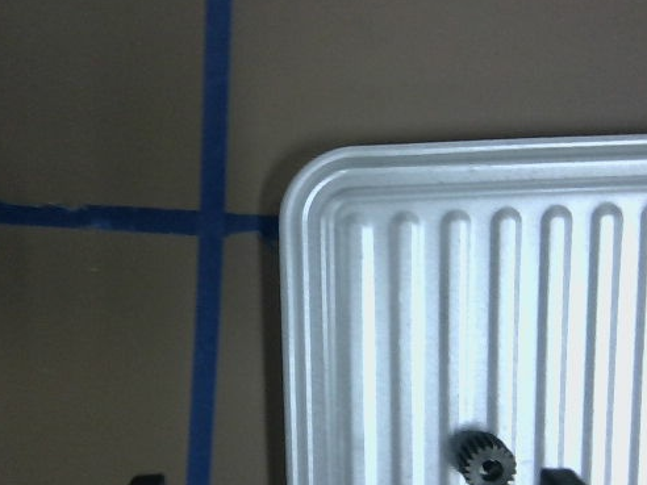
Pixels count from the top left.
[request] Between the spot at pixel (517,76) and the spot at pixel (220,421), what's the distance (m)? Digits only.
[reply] 0.18
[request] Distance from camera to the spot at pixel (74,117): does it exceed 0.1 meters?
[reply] Yes
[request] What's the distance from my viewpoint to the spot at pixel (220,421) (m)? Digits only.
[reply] 0.25
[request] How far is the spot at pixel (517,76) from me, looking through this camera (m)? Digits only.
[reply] 0.24
